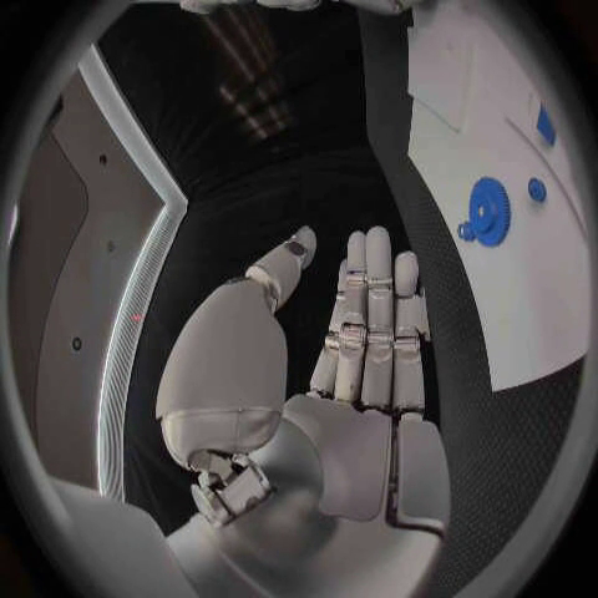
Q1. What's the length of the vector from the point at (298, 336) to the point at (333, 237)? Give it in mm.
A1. Approximately 437 millimetres.

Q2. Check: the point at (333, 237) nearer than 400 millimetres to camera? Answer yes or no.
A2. No.

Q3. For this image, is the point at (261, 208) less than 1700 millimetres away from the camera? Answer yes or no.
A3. Yes.

